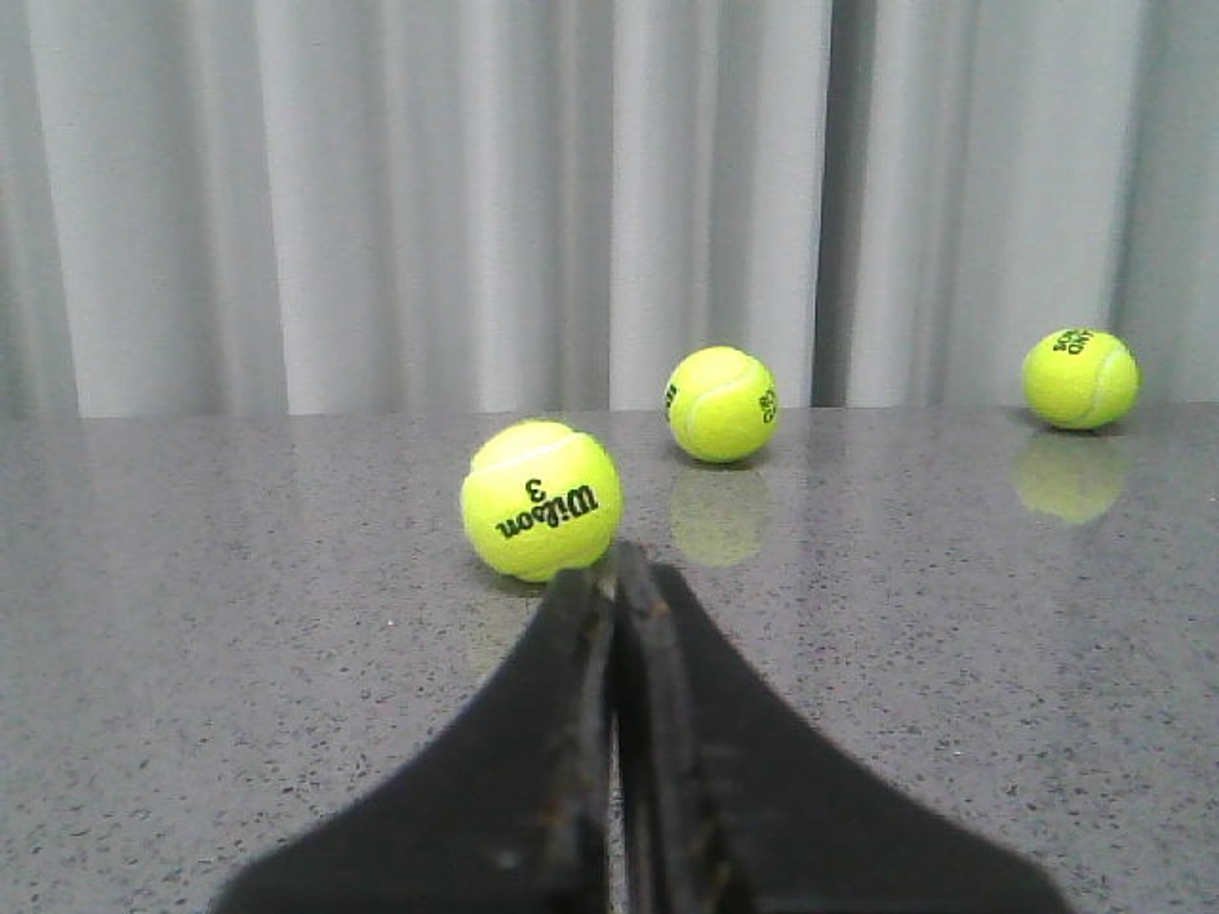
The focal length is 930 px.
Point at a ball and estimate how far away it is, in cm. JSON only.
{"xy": [539, 490], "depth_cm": 37.1}
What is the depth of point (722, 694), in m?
0.086
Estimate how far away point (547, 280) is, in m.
0.674
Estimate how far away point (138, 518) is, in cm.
48.1
